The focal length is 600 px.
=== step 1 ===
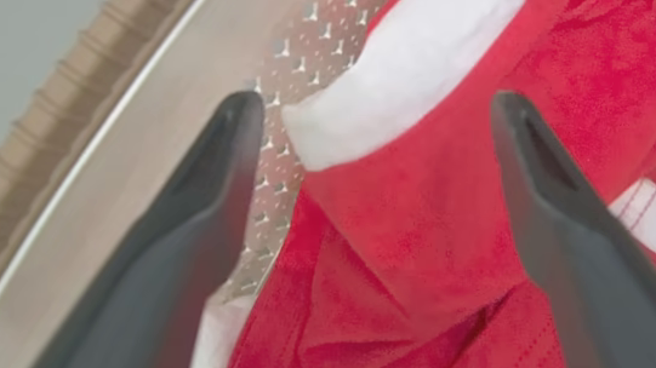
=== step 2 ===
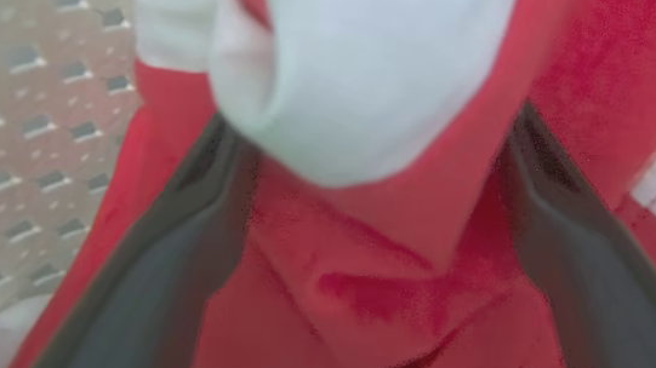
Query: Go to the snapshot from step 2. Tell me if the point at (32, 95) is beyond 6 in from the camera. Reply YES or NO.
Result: NO.
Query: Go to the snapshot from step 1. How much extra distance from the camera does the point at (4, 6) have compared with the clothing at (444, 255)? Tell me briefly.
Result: Just about 5.6 in.
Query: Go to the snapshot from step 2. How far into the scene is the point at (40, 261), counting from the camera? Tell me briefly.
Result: It's roughly 5.8 in from the lens.
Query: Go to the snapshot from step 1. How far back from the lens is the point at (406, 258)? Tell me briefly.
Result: 6.5 in.
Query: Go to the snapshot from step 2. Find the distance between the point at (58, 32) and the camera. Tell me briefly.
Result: 4.1 in or so.
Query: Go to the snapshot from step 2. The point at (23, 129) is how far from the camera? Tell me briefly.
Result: Looks like 4.5 in.
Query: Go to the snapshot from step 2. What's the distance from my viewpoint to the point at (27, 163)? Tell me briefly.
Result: Close to 4.8 in.
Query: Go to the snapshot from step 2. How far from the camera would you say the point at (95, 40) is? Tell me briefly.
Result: It's 4.5 in away.
